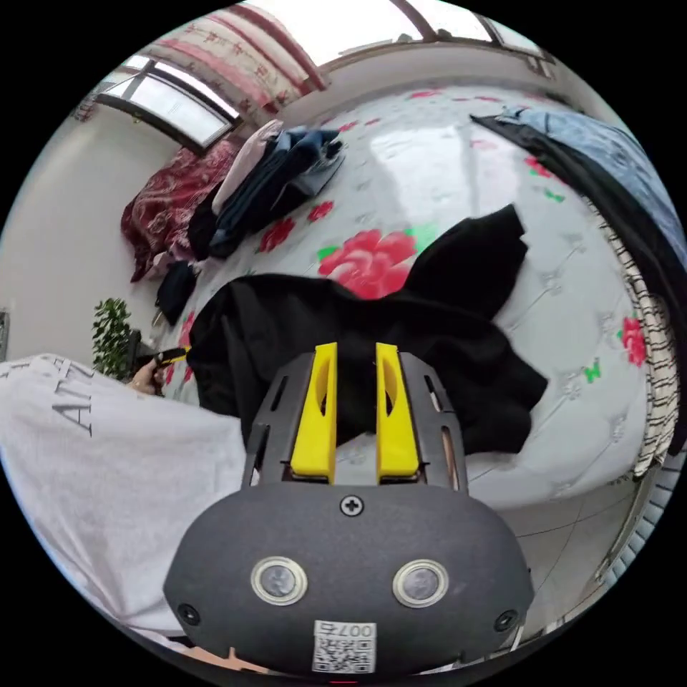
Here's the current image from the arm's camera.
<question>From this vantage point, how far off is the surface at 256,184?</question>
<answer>Approx. 396 mm.</answer>
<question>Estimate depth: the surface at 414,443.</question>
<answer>Approx. 66 mm.</answer>
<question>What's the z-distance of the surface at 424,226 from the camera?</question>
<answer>Approx. 285 mm.</answer>
